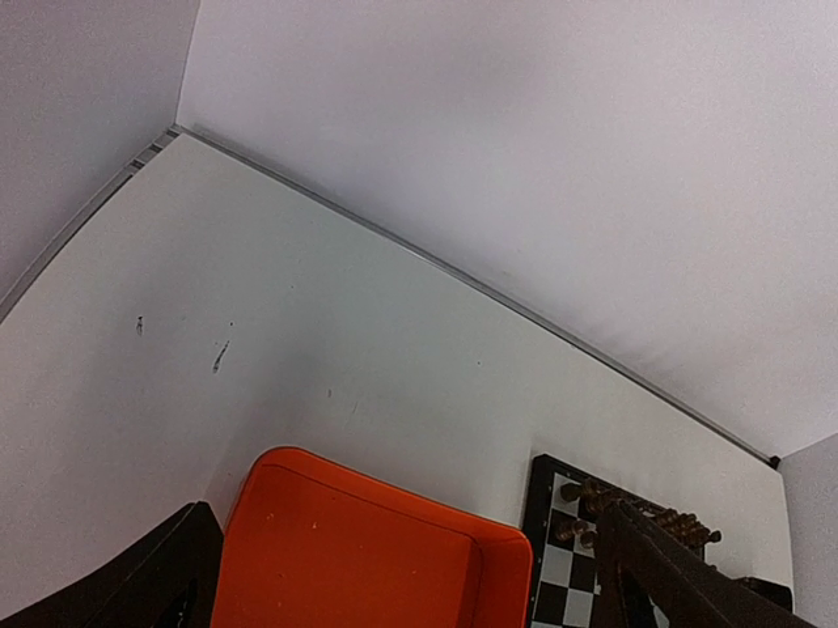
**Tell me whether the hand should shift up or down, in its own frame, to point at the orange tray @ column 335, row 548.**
Shift down.

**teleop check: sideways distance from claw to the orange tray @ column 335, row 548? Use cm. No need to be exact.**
I'd say 5 centimeters to the left.

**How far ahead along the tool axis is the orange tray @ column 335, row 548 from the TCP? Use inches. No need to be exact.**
Approximately 4 inches.

